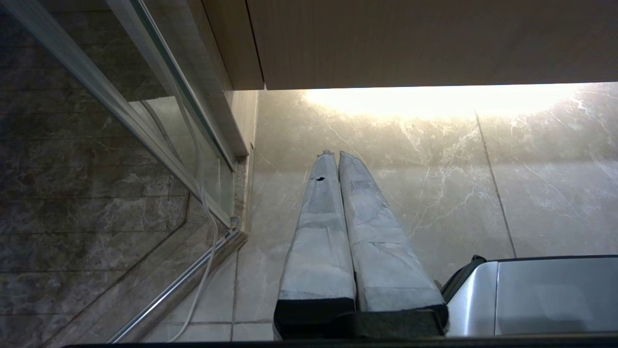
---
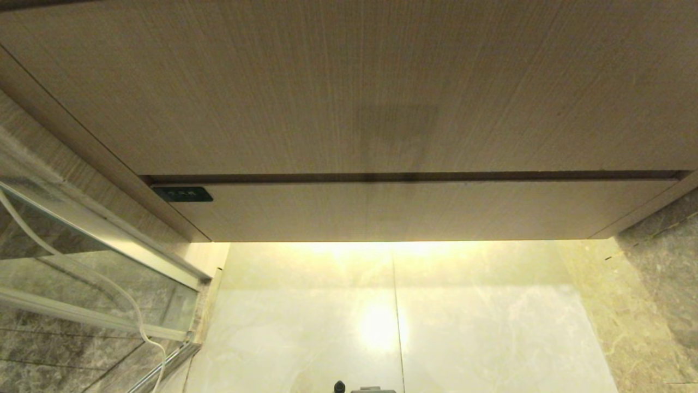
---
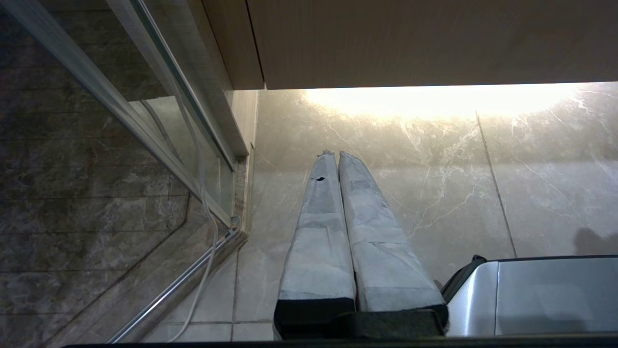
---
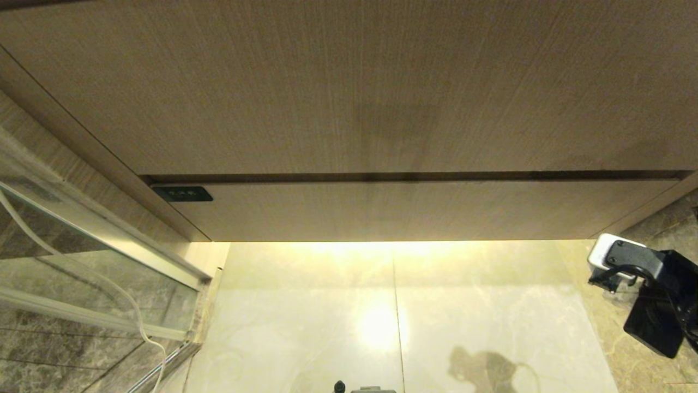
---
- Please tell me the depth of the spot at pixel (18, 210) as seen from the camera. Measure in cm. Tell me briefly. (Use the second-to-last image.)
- That's 62.0 centimetres.
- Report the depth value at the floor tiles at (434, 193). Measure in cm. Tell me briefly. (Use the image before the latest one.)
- Estimated at 66.4 centimetres.
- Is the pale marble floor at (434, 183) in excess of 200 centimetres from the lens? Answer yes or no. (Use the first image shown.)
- No
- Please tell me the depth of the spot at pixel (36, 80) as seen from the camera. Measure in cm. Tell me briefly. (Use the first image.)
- It's 75.3 centimetres away.
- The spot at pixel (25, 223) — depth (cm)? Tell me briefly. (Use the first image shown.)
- It's about 60.9 centimetres away.
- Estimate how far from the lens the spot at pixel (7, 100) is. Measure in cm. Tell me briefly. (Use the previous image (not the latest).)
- The depth is 73.3 centimetres.
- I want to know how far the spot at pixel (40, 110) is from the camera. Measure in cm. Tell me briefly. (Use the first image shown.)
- Its depth is about 72.0 centimetres.
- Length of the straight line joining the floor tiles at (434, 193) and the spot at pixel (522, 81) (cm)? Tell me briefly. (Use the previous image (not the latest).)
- Best guess: 26.1 centimetres.
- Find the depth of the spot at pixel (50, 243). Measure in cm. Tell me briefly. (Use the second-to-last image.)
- The depth is 59.2 centimetres.
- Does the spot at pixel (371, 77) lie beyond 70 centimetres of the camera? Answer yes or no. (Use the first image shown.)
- No
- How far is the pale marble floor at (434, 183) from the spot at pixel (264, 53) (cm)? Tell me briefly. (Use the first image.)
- Roughly 44.7 centimetres in a straight line.
